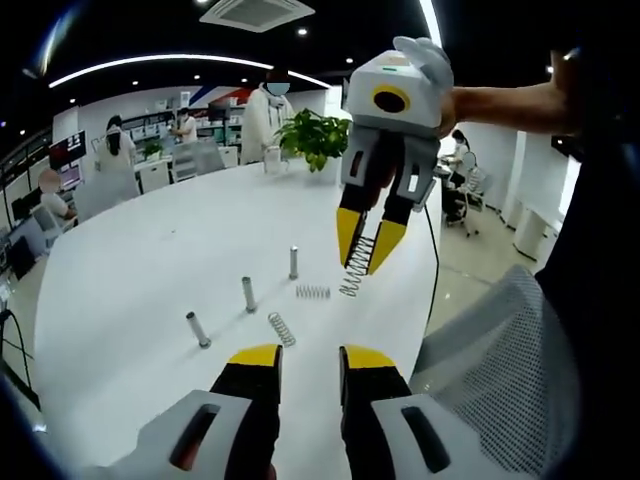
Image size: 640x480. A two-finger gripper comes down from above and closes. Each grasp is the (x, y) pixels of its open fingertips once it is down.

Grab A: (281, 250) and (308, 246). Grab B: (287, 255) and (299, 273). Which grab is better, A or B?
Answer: B

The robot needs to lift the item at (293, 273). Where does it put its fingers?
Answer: [[282, 263], [304, 263]]

